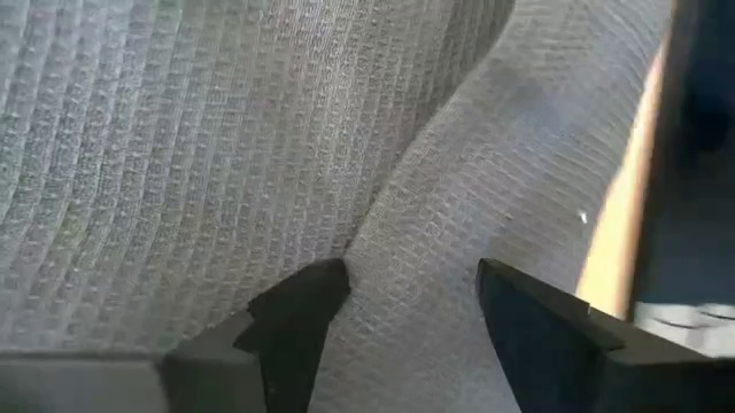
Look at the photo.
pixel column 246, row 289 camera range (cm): 9.7
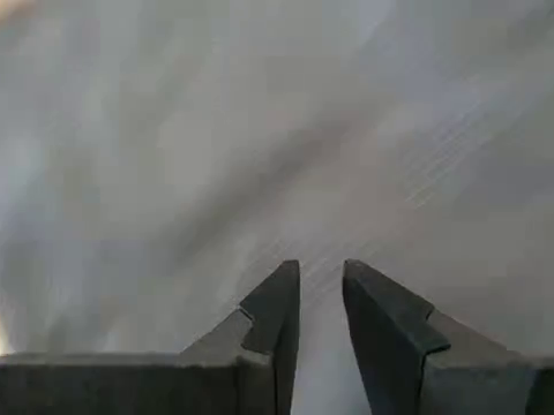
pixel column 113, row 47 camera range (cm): 22.3
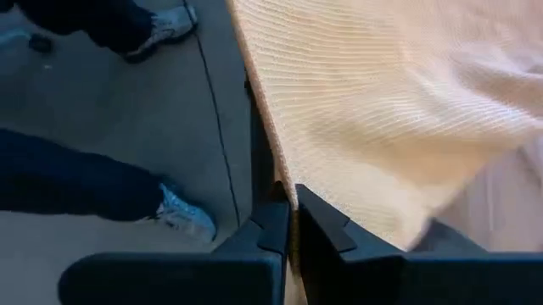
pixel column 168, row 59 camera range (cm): 70.2
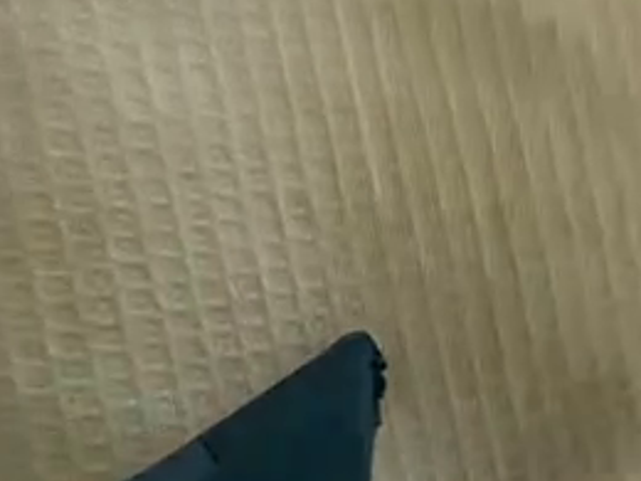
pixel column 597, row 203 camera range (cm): 11.8
